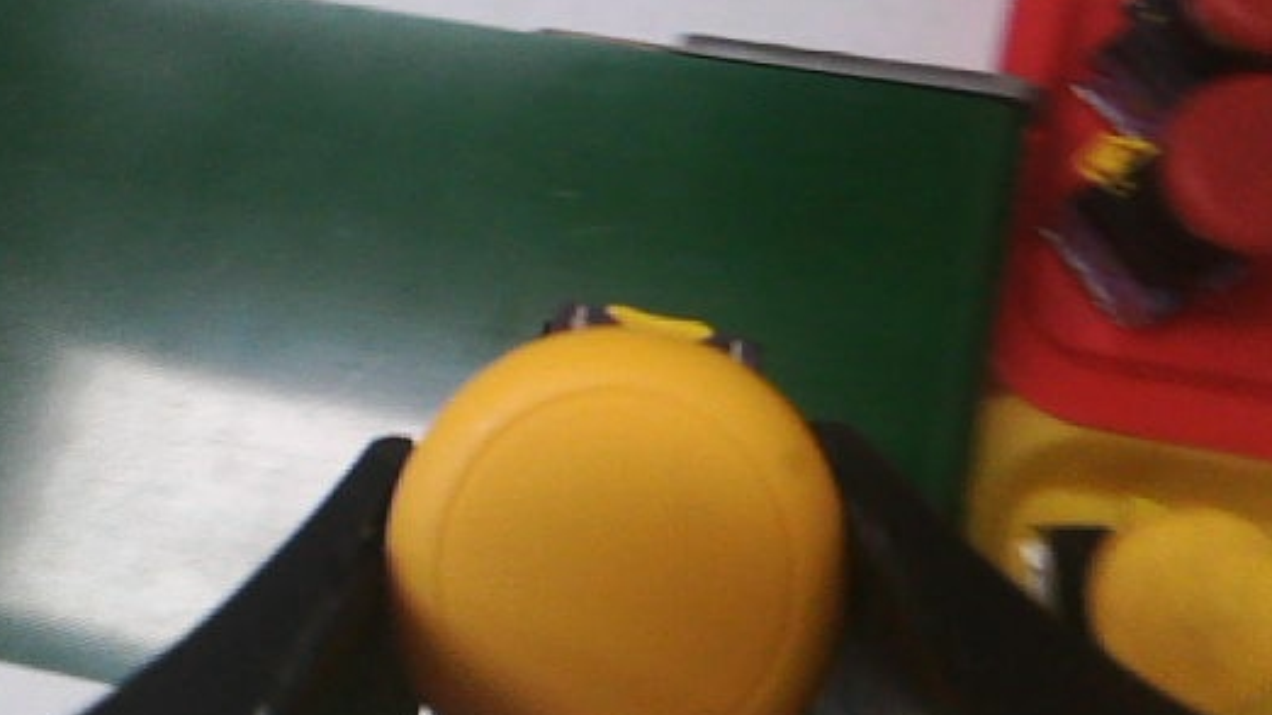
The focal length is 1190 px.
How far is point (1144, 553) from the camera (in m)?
0.220
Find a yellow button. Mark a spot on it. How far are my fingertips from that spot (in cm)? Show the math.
Where the fingertips would meet: at (633, 526), depth ≈ 11.7 cm
Yellow button: at (618, 516), depth ≈ 9.2 cm
Ahead = object depth - fingertip depth = 9.2 - 11.7 = -2.5 cm
Right of the fingertips ≈ -0.2 cm
Down from the fingertips ≈ -0.8 cm
Total distance = √(ahead² + right² + down²) = √((-2.5)² + (-0.2)² + (-0.8)²) = 2.6 cm
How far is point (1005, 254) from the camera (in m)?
0.248
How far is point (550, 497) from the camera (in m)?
0.092
